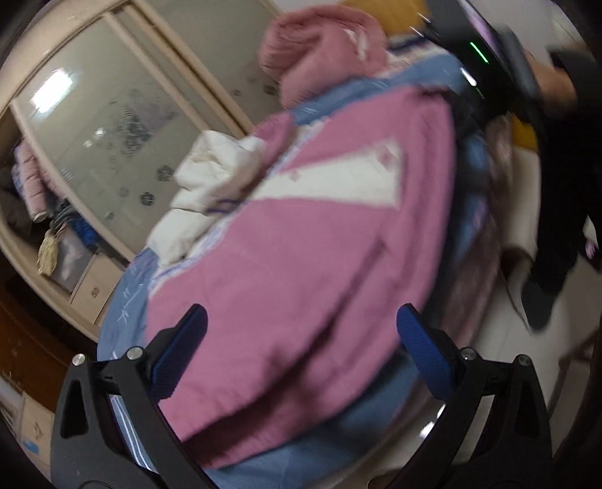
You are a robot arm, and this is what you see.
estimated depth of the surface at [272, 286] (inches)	7.4
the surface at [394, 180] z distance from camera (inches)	7.9
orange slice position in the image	orange slice not visible
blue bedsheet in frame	yes
